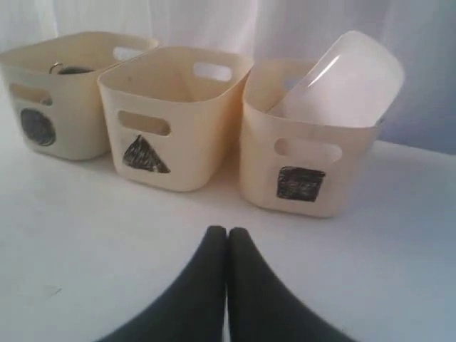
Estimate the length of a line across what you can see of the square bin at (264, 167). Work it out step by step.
True size ≈ 15.4 cm
Opposite edges: (242, 127), (369, 149)
Apparent size = √((369 − 242)² + (149 − 127)²) = 129 px
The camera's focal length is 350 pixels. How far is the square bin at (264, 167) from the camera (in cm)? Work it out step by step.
Depth = focal length × true size / apparent size = 350 × 15.4 / 129 = 41.8 cm
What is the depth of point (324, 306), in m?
0.063
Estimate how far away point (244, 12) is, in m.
0.674
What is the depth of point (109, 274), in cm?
37.7
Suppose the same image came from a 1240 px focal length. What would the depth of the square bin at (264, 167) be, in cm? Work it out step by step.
Depth = focal length × true size / apparent size = 1240 × 15.4 / 129 = 148.0 cm
